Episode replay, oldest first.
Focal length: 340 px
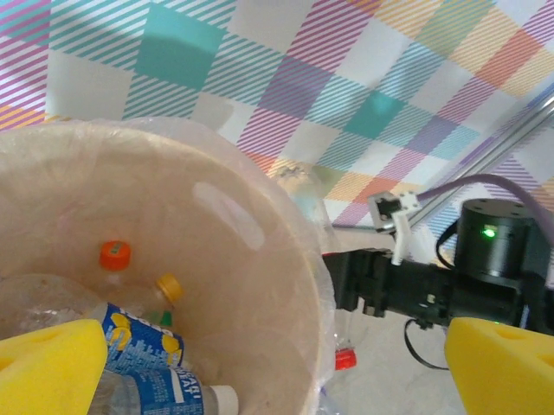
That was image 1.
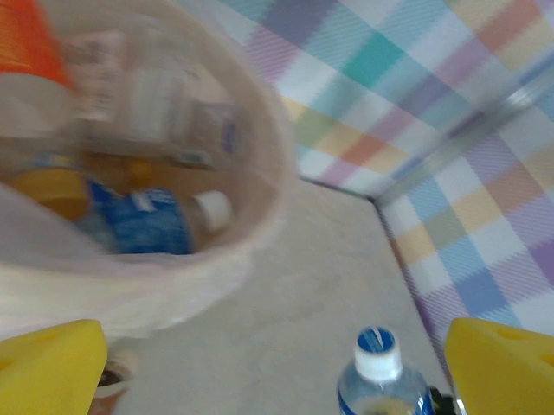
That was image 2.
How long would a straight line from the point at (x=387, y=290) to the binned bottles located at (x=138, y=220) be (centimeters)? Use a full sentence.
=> In the real scene, the point at (x=387, y=290) and the binned bottles located at (x=138, y=220) are separated by 67.7 centimeters, point to point.
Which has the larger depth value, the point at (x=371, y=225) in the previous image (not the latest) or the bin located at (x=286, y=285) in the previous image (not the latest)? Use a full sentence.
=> Seen from the camera, of the point at (x=371, y=225) in the previous image (not the latest) and the bin located at (x=286, y=285) in the previous image (not the latest) the further one is the point at (x=371, y=225) in the previous image (not the latest).
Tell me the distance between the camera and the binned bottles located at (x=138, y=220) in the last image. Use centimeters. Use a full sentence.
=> The binned bottles located at (x=138, y=220) in the last image appears at a camera distance of 21.4 centimeters.
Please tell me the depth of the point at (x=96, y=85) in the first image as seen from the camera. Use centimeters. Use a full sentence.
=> The estimated depth of the point at (x=96, y=85) in the first image from the camera is 41.3 centimeters.
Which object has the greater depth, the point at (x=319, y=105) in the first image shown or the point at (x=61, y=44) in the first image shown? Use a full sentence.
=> Out of the point at (x=319, y=105) in the first image shown and the point at (x=61, y=44) in the first image shown, the one further from the camera is the point at (x=319, y=105) in the first image shown.
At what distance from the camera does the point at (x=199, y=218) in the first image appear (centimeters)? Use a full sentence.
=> The distance from the camera to the point at (x=199, y=218) in the first image is 34.5 centimeters.
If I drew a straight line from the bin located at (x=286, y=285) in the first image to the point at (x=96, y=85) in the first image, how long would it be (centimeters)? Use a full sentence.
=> As the crow flies, the bin located at (x=286, y=285) in the first image to the point at (x=96, y=85) in the first image is 33.7 centimeters.
